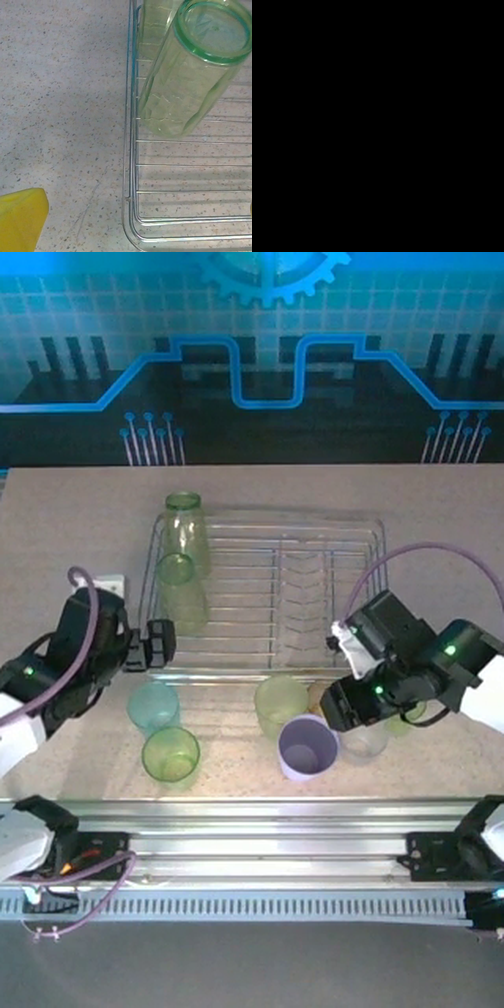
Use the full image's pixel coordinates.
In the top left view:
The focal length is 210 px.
### What's the remaining forward stroke to the pale green tumbler at <192, 68>?
a. 2in b. 6in c. 3in d. 12in
c. 3in

### Should you shift left or right to be lined up with the pale green tumbler at <192, 68>?
a. left b. right
b. right

### Is moving up or moving down in the wrist cam view what aims the gripper at the pale green tumbler at <192, 68>?
a. up b. down
a. up

